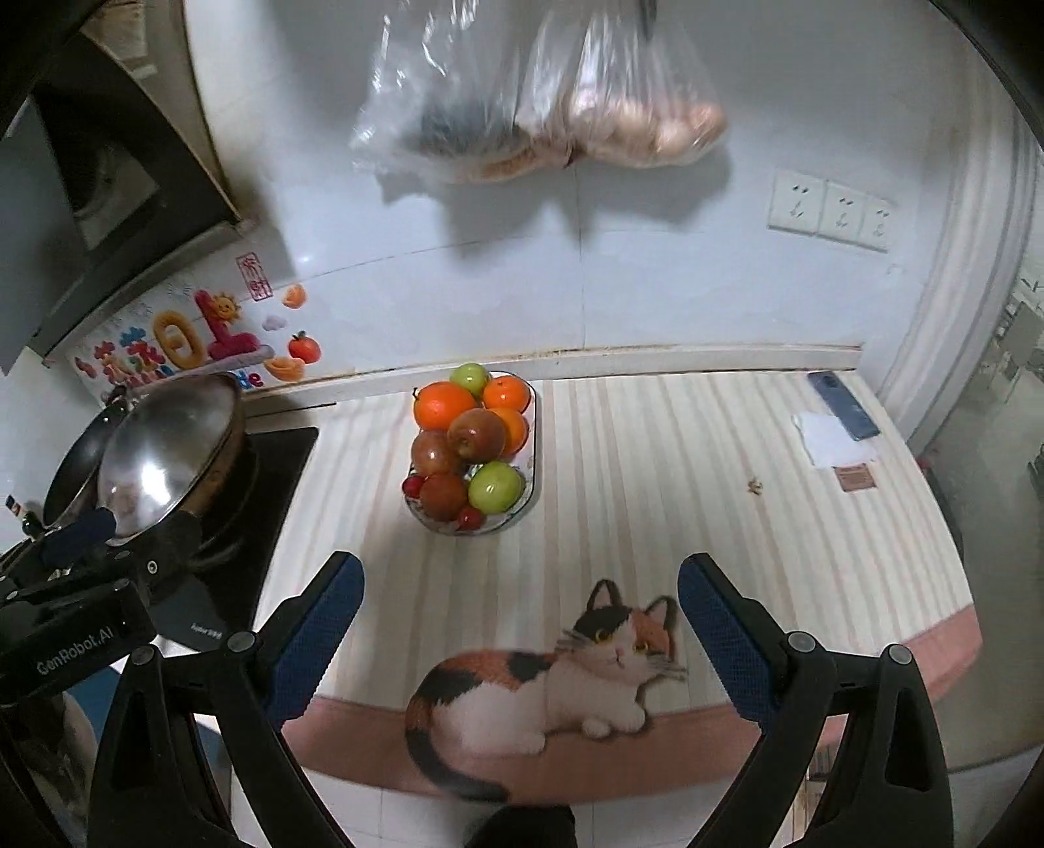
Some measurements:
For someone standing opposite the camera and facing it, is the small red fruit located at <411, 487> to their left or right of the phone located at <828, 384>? Right.
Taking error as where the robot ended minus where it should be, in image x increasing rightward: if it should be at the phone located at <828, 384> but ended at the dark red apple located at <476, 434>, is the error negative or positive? Negative.
